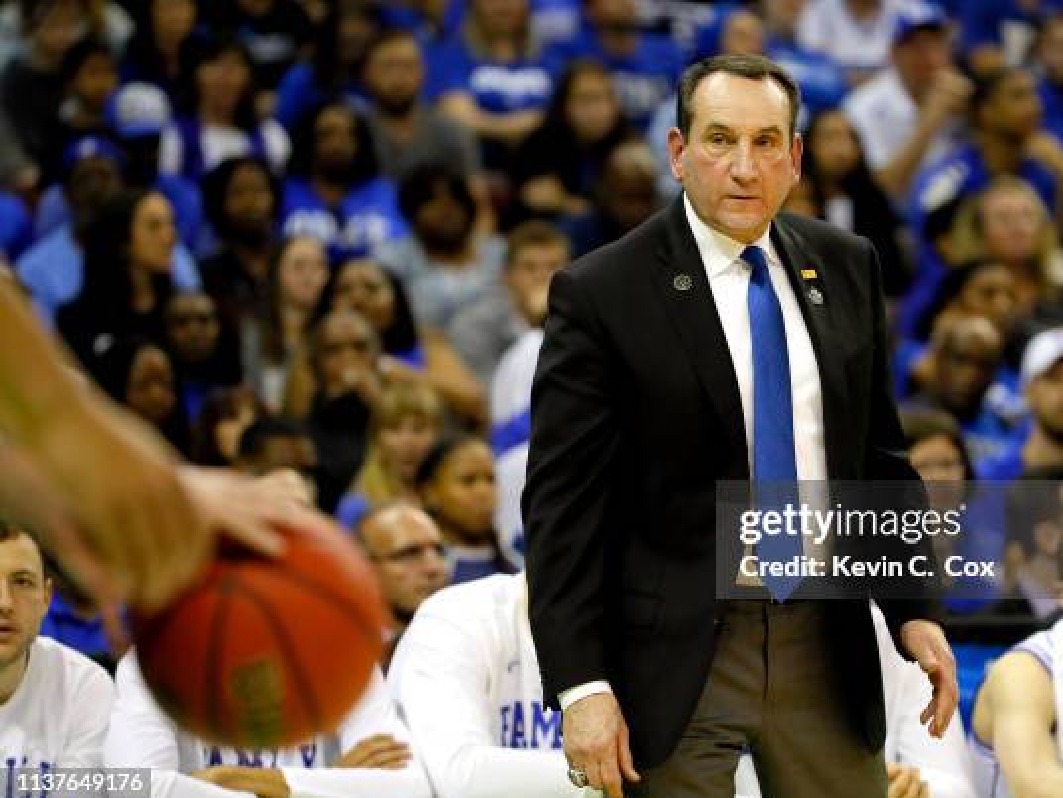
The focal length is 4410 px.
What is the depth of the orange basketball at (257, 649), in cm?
579.7
